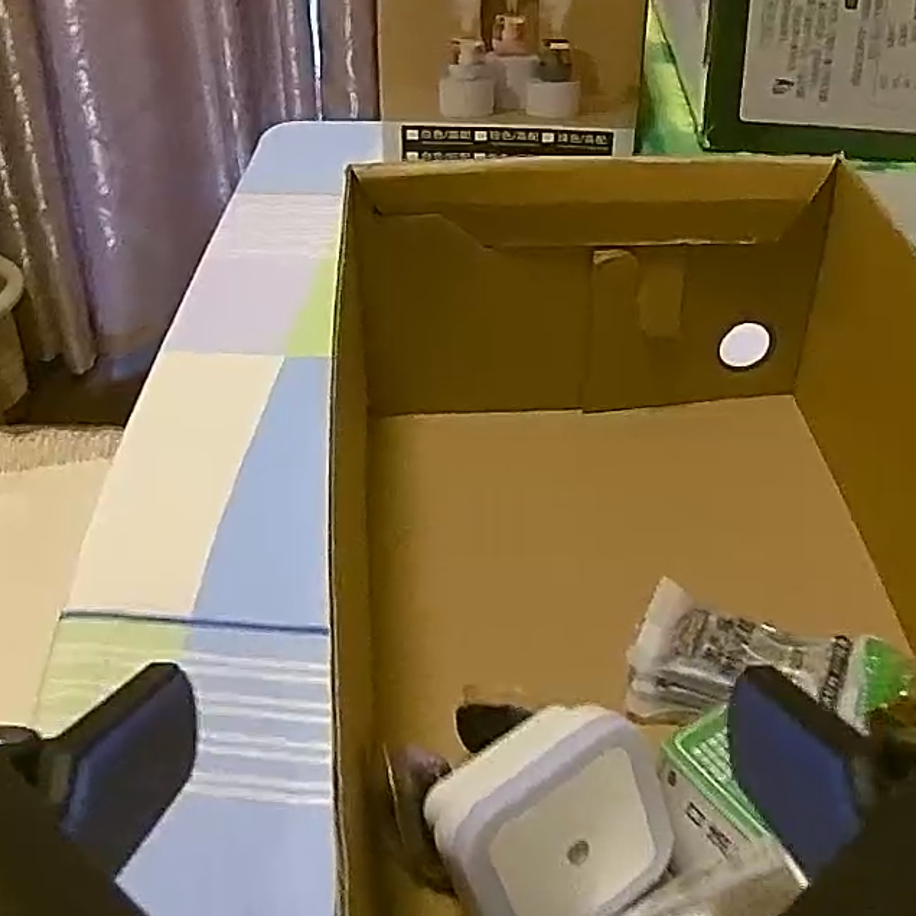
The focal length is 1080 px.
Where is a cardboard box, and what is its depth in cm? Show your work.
Position in the image: (512, 9)
Opposite edges: (378, 31), (642, 31)
Span in the image = 642 - 378 = 264 px
Real span: about 12.9 cm
Distance from the camera = focal length * real span / span in the image = 1080 * 12.9 / 264 = 52.8 cm
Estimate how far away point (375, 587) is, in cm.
41.6
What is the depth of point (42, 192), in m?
1.563
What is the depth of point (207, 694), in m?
0.376
